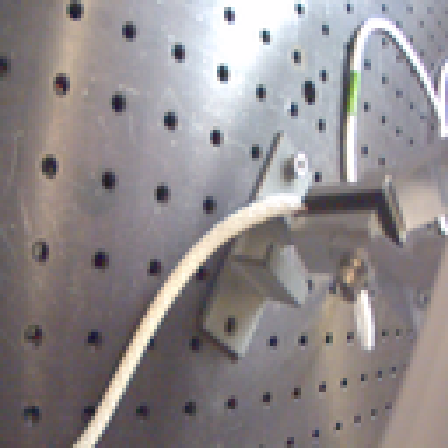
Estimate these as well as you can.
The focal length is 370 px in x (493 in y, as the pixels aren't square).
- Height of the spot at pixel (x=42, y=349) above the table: 0.0 cm
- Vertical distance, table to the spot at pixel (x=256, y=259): 2.0 cm
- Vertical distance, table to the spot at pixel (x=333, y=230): 6.7 cm
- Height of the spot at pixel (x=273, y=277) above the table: 2.6 cm
